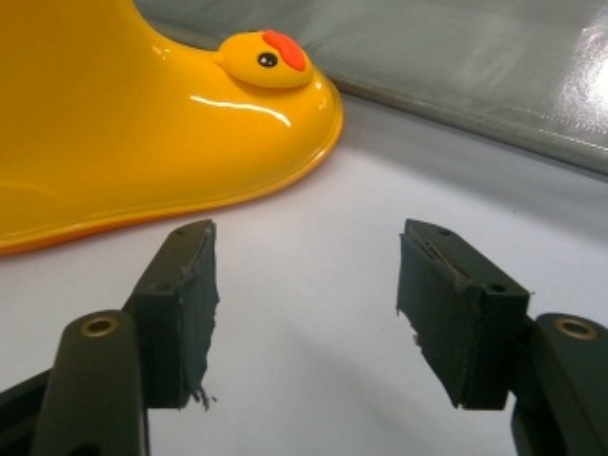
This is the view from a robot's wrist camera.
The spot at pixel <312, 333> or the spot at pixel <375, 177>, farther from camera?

spot at pixel <375, 177>

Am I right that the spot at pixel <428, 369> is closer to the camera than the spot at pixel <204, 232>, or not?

no

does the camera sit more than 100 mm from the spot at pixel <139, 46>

yes

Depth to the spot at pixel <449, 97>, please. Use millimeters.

237

